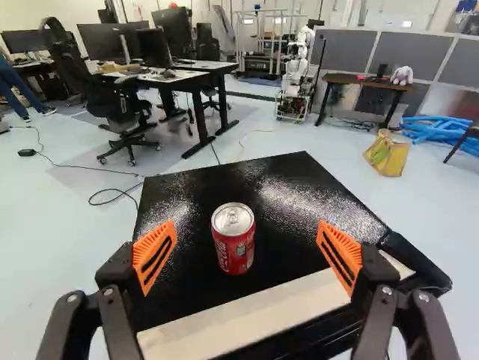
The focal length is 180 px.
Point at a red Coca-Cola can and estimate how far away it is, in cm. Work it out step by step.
Location: (233, 248)
Opposite edges: (212, 238), (254, 238)
Apparent size = 254 − 212 = 42 px
Real size ≈ 5.6 cm
Distance = focal length × real size / apparent size = 180 × 5.6 / 42 = 24.0 cm
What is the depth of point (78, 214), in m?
1.356
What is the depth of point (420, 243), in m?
1.228
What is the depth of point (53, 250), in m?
1.124
